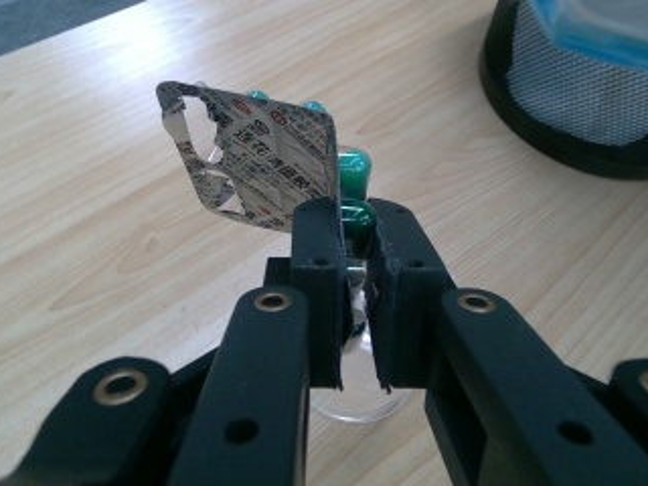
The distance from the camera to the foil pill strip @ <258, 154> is 11 centimeters.
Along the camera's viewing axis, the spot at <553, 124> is 30 centimeters out.
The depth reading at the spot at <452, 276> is 26 centimeters.
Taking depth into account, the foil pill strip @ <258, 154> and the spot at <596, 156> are 28 centimeters apart.
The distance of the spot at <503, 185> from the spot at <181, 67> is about 25 centimeters.
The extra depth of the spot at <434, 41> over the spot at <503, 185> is 6 centimeters.
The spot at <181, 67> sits 33 centimeters from the camera.
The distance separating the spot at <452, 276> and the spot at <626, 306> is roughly 11 centimeters.
